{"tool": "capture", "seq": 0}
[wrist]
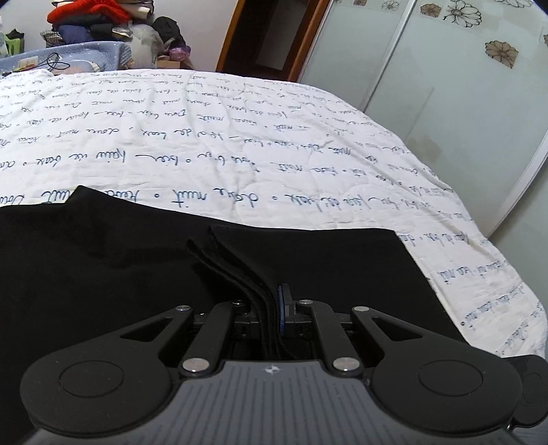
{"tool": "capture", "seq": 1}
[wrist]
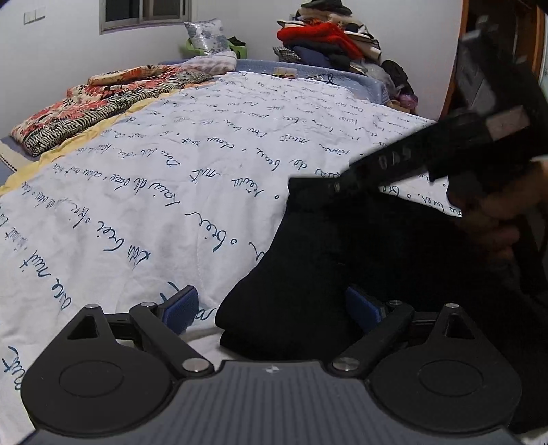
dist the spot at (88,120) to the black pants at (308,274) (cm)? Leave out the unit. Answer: 76.5
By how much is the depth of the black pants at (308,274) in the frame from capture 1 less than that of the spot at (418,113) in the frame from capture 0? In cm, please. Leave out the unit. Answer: 62.8
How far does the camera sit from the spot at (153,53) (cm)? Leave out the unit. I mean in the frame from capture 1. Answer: 178.7
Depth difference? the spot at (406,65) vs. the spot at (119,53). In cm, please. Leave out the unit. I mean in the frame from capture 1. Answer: 53.9
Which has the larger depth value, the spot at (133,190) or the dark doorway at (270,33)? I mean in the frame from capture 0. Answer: dark doorway at (270,33)
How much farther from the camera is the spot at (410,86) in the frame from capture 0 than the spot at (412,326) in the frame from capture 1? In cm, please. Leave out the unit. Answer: 70.7
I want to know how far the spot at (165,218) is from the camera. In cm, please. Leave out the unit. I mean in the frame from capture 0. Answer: 19.4
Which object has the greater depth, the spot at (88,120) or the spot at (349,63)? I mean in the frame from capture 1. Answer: spot at (349,63)
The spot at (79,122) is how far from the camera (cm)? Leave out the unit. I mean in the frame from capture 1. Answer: 53.5
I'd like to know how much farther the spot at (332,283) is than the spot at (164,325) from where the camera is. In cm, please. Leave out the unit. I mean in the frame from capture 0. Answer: 12.5
